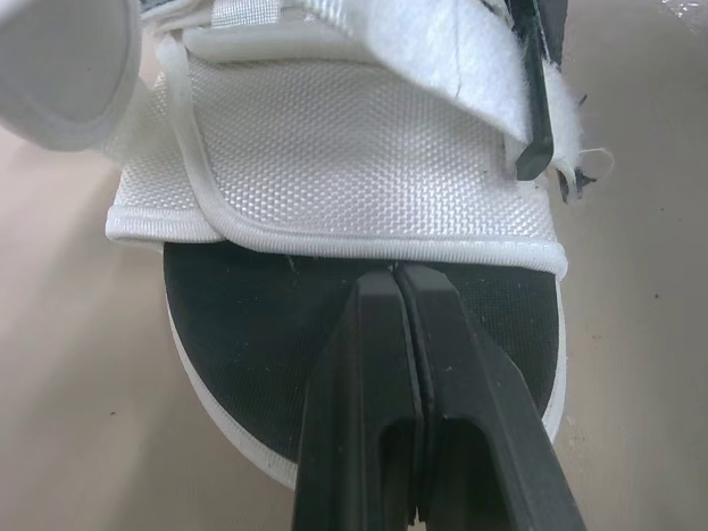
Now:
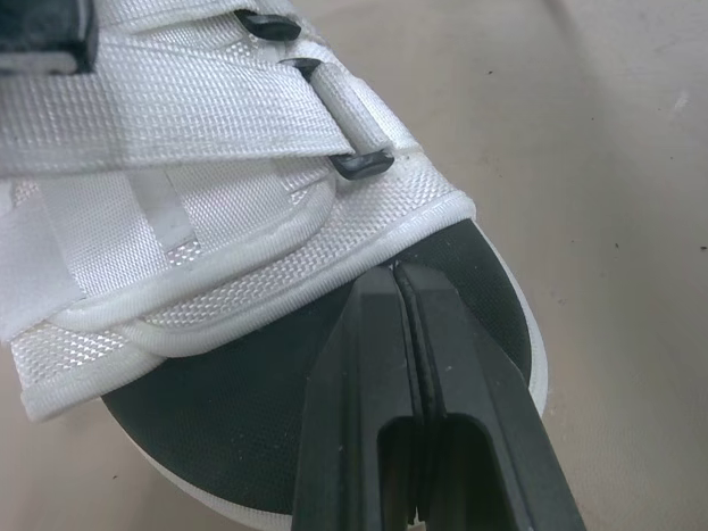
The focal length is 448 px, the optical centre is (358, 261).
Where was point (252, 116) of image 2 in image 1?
moved
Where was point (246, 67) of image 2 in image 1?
moved
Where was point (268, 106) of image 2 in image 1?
moved
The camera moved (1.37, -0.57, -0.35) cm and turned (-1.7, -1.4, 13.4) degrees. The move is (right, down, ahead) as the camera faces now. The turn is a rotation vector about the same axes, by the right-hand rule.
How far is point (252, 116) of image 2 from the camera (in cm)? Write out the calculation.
Same point in image 1: it moved, so can't triangulate
Estimated depth ≈ 8.1 cm
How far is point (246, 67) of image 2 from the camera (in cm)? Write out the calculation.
Same point in image 1: it moved, so can't triangulate
Estimated depth ≈ 8.6 cm
